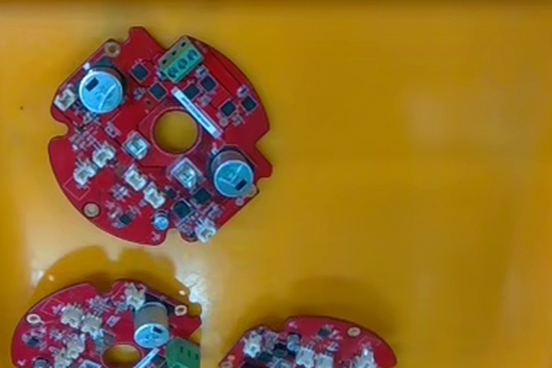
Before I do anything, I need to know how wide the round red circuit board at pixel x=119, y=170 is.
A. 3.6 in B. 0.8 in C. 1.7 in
A
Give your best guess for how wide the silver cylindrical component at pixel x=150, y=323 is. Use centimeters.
1.6 cm
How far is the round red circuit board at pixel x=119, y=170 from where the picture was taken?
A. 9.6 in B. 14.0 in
A
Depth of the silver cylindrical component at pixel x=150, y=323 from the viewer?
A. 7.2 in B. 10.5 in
B
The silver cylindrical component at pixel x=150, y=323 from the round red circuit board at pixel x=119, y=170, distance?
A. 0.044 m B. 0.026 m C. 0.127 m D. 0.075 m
D
